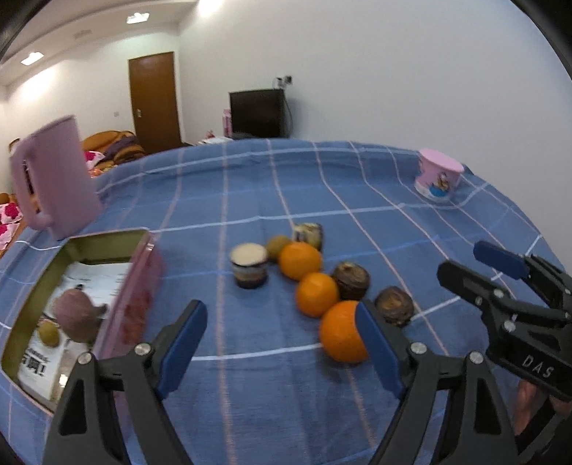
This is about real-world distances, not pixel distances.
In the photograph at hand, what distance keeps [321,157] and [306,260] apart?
28.4 centimetres

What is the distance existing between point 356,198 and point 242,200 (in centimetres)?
18.7

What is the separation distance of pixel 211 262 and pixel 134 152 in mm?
3259

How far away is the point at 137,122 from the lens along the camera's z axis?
3.034 metres

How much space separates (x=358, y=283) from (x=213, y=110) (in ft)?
10.117

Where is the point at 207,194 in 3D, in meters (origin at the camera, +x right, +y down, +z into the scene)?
(-0.133, -0.066, 0.360)

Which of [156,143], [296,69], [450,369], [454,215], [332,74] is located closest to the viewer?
[450,369]

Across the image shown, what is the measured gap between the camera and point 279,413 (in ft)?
0.355

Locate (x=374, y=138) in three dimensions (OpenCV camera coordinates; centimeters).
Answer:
(51.1, -54.1, 113.5)

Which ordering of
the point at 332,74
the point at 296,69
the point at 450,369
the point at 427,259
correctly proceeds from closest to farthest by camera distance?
1. the point at 450,369
2. the point at 427,259
3. the point at 332,74
4. the point at 296,69

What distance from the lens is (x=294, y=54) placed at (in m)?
1.274

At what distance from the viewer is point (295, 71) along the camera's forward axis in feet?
4.417

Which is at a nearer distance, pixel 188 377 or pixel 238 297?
pixel 188 377

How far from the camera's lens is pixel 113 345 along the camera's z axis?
0.104 m

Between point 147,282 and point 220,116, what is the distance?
2.833 m

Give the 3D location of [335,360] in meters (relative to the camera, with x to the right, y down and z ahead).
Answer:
(0.037, 0.093, 0.142)

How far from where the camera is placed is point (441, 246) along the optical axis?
24.5 centimetres

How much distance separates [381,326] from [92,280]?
0.962 feet

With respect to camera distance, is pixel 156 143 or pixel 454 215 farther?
pixel 156 143

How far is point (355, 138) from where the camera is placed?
1.240m

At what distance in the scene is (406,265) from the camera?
0.223 metres

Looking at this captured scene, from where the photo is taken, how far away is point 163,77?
2916mm
